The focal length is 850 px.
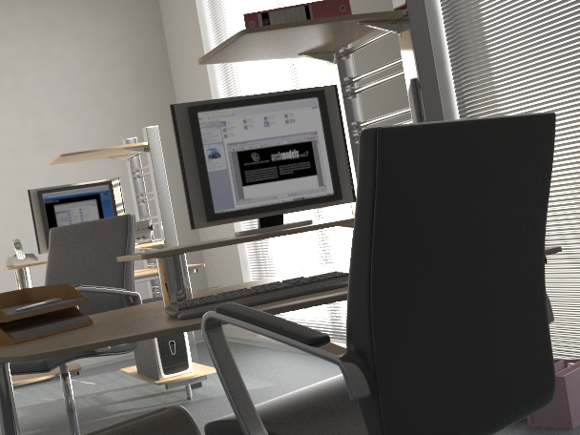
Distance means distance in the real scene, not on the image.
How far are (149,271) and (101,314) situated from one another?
2.39 metres

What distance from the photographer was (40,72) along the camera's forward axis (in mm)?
6656

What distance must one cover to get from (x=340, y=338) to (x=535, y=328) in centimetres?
369

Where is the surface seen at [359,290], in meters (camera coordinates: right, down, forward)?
(0.11, 0.12, 1.35)

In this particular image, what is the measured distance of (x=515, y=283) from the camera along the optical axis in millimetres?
1577

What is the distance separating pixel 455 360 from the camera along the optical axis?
1.46 metres

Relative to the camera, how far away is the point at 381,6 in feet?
13.6

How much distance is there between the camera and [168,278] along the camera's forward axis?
2362mm

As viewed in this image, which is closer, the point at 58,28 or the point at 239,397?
the point at 239,397

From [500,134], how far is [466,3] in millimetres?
2383

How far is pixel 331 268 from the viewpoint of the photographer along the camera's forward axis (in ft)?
9.05

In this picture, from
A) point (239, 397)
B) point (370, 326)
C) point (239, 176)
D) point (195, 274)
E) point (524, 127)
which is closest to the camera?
point (370, 326)

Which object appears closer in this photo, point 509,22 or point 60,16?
point 509,22

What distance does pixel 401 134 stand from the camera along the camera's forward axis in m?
1.30

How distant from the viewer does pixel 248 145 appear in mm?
2576

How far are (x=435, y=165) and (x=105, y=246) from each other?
108 inches

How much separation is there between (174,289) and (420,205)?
1150 millimetres

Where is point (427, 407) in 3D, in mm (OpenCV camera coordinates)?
(232, 321, 1412)

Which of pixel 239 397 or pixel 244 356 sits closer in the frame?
pixel 239 397

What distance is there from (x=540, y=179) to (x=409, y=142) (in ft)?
1.28

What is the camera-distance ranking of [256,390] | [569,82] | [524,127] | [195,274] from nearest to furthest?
1. [524,127]
2. [569,82]
3. [256,390]
4. [195,274]

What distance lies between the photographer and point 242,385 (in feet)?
5.33

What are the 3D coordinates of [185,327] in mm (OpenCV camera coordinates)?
(-226, 240, 1875)
